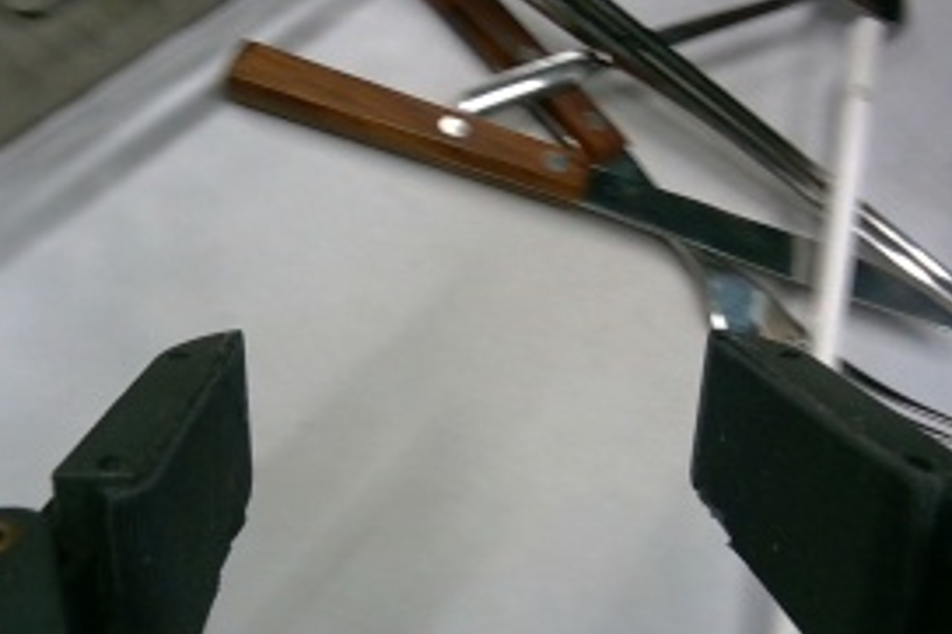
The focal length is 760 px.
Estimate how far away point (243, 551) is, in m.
0.153
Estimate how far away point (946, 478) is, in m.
0.066
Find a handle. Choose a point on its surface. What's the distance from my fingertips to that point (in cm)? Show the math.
Where the fingertips would meet: at (481, 373), depth: about 11.2 cm
Handle: at (292, 89), depth: about 19.2 cm
Ahead = object depth - fingertip depth = 19.2 - 11.2 = 8.0 cm
Right of the fingertips: about -4.0 cm
Down from the fingertips: about -6.7 cm
Total distance = sqrt(ahead^2 + right^2 + down^2) = sqrt(8.0^2 + (-4.0)^2 + (-6.7)^2) = 11.2 cm
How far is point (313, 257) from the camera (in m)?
0.185
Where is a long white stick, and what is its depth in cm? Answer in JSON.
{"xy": [838, 253], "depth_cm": 19.5}
